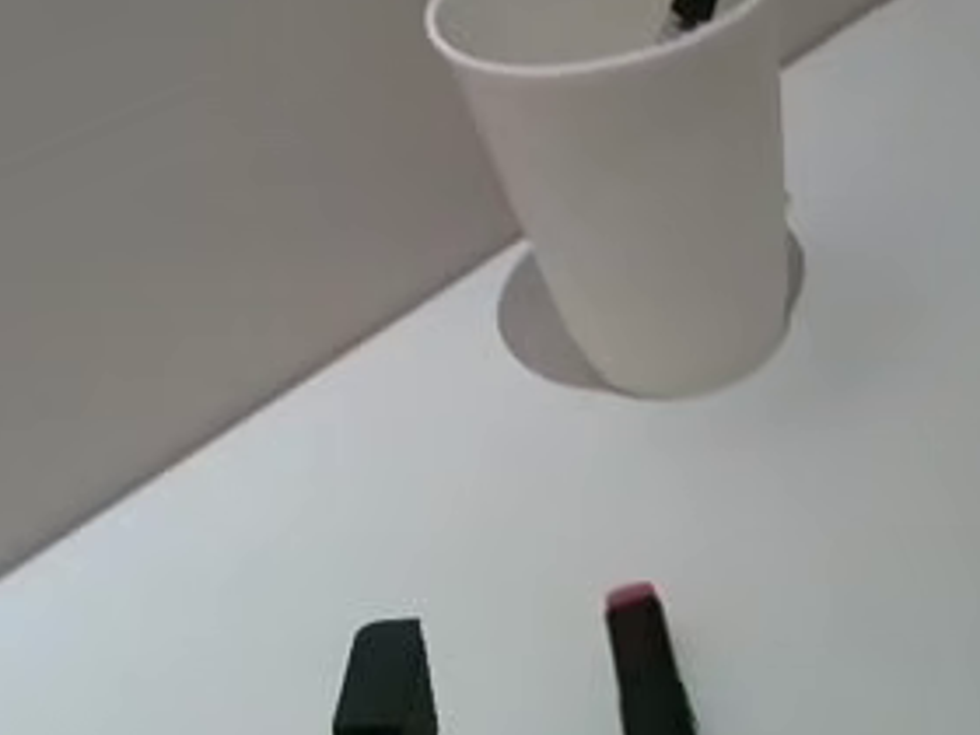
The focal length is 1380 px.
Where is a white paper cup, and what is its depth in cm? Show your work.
Location: (635, 145)
Edges: (493, 150), (783, 147)
Apparent span = √((783 - 493)² + (150 - 147)²) = 290 px
Actual span ≈ 7.3 cm
Depth = focal length · actual span / apparent span = 1380 · 7.3 / 290 = 34.7 cm
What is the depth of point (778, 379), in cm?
36.7
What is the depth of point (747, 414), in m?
0.359
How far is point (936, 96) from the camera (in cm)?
47.4
